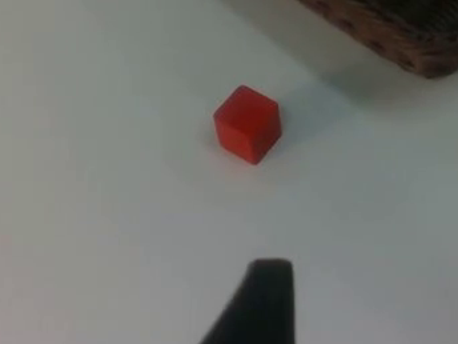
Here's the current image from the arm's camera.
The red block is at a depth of 46 cm.
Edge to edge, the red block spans 4 cm.
